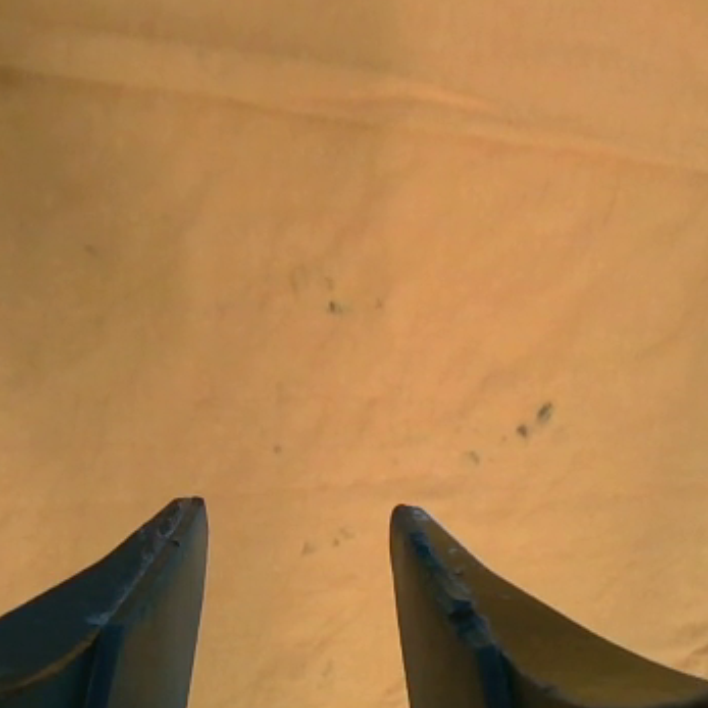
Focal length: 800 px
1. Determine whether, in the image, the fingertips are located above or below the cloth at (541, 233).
below
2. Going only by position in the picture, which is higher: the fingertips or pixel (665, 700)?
the fingertips
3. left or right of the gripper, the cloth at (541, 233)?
right
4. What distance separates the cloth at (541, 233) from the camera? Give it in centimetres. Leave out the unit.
24.8
